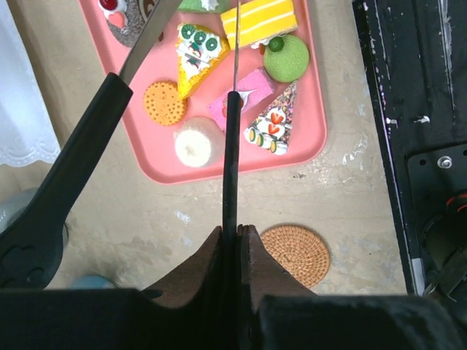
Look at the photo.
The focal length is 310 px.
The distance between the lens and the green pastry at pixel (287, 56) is 29.8 centimetres.
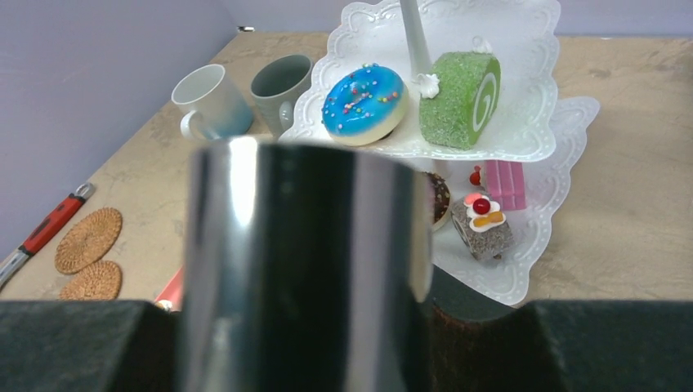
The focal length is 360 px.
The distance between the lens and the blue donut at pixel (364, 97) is 25.8 centimetres.
